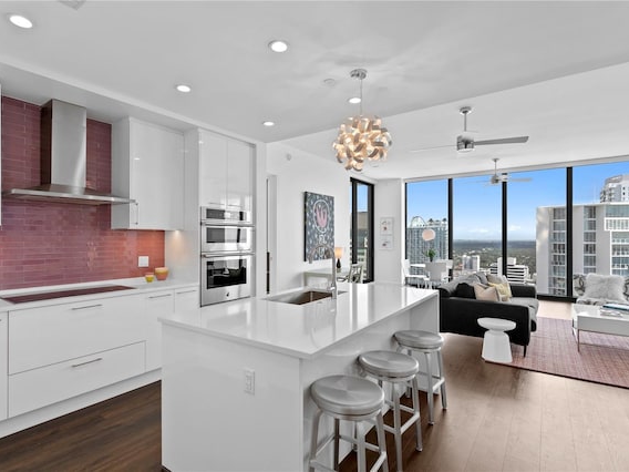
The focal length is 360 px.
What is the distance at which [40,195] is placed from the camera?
2.68 meters

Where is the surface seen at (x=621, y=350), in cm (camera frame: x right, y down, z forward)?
(366, 137, 442)

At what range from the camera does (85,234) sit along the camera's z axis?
11.1 ft

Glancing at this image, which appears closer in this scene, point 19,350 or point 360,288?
point 19,350

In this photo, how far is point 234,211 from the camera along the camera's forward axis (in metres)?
4.20

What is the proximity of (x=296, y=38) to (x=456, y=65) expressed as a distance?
47.0 inches

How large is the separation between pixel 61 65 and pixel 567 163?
335 inches

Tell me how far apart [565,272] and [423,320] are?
236 inches

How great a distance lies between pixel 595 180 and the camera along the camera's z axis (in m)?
7.35

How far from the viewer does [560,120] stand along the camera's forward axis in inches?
184

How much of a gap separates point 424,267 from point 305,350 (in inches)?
288

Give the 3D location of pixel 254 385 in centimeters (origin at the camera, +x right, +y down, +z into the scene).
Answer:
(-29, 72, 171)

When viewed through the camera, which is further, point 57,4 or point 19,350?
point 19,350

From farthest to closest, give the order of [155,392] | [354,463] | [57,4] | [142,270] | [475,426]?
[142,270] > [155,392] > [475,426] > [354,463] > [57,4]

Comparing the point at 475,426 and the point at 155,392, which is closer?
the point at 475,426

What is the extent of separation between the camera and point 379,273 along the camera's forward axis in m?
9.41

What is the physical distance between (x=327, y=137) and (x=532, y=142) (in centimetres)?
327

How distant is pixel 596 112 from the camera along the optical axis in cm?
440

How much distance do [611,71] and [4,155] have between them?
5.26 metres

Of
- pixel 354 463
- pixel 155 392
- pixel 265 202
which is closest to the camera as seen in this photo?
pixel 354 463

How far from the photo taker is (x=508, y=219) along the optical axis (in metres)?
8.17

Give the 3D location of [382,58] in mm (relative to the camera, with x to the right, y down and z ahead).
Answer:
(466, -1226, 2483)

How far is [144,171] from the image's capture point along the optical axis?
11.7 feet
